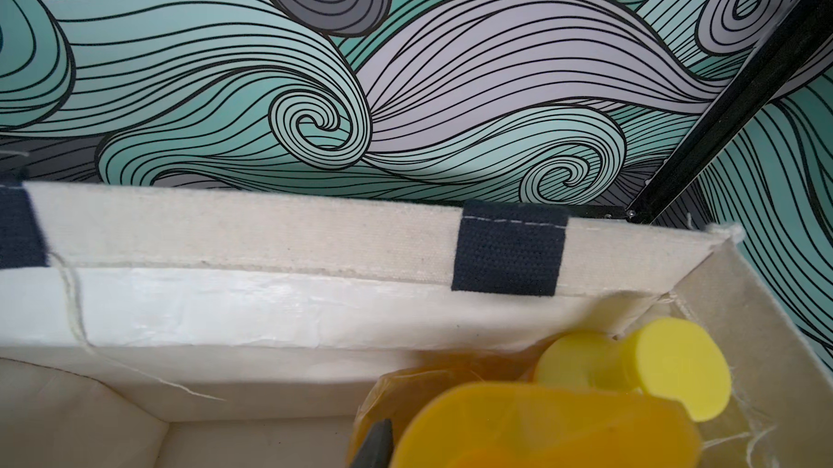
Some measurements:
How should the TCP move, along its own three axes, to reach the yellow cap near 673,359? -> 7 cm right, 2 cm up, 1 cm forward
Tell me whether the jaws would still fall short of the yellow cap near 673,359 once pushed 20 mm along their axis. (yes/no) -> no
